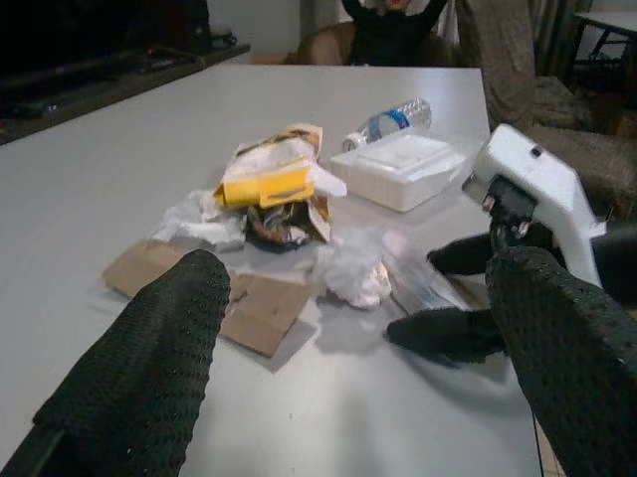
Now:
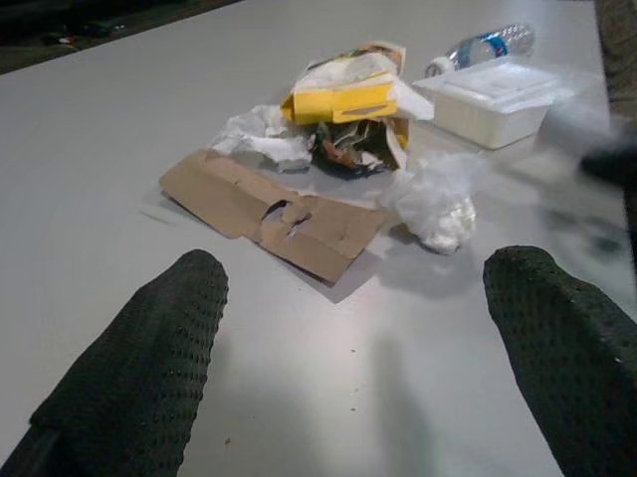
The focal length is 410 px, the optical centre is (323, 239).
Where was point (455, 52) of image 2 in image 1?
[365, 128]
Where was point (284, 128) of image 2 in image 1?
[218, 212]
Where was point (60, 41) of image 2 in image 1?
out of view
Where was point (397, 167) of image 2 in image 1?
[322, 239]
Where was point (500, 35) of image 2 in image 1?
[402, 110]
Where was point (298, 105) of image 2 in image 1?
[228, 193]
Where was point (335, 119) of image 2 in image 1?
[262, 203]
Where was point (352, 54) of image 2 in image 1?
[274, 140]
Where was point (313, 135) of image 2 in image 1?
[244, 217]
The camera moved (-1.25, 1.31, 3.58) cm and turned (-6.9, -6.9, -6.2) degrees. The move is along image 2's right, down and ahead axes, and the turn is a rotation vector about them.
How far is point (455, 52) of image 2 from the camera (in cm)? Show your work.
Same point in image 1: (365, 128)
Lens distortion: small
Corrected for the turn = (365, 128) rotated by (6.9, 6.9, 6.2) degrees = (434, 78)
Shift in y = 78 - 52 = 26 px
Pixels from centre = 78 - 239 = -161 px
Depth = (focal length * move down - pixels from centre * move ahead) / shift = (410 * 1.31 - (-161) * 3.58) / 26 = (537.1 - (-576.38)) / 26 = 1113.48 / 26 = 42.8 cm
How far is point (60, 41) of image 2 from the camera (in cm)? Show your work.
Same point in image 1: out of view, so can't triangulate
Estimated depth ~ 96.7 cm
